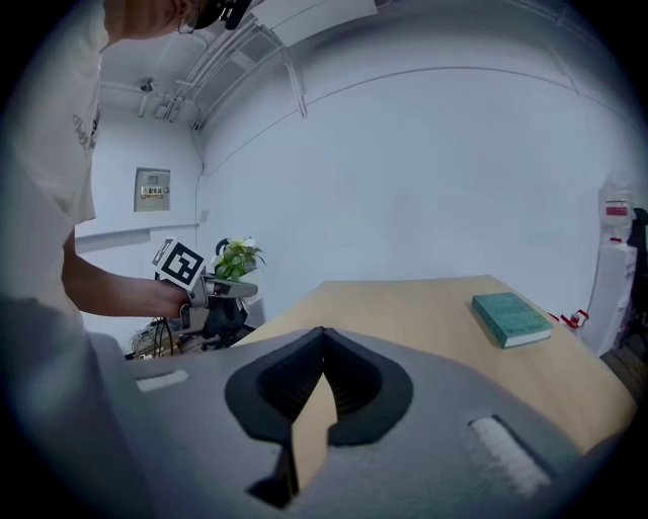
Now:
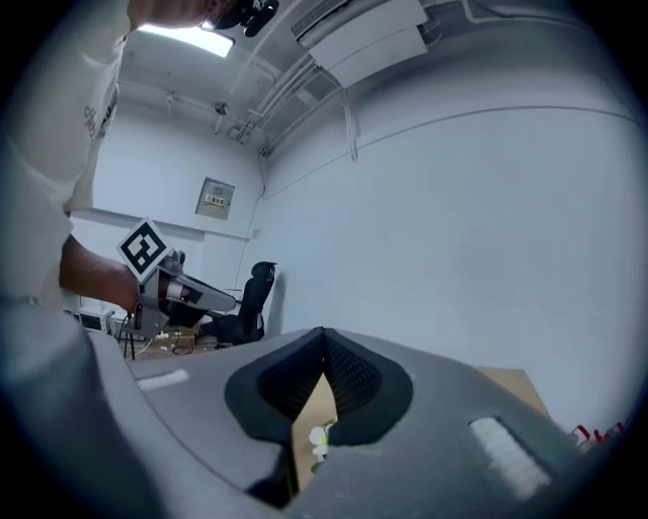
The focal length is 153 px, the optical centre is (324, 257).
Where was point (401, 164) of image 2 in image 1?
[354, 117]
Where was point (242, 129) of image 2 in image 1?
[170, 104]
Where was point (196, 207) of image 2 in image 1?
[134, 204]
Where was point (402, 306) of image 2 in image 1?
[376, 245]
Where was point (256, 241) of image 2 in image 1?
[206, 224]
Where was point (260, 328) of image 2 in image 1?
[242, 310]
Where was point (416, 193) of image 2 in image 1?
[372, 142]
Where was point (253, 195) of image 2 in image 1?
[192, 175]
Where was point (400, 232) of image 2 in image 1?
[362, 180]
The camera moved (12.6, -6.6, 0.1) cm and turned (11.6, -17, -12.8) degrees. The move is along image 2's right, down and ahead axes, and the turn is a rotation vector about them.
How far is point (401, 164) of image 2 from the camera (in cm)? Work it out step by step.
In image 1: (354, 117)
Lens distortion: too large to triangulate
Depth by eye ≈ 81.3 cm
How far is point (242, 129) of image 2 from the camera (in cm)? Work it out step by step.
In image 1: (170, 104)
Lens distortion: too large to triangulate
Depth by eye ≈ 164.3 cm
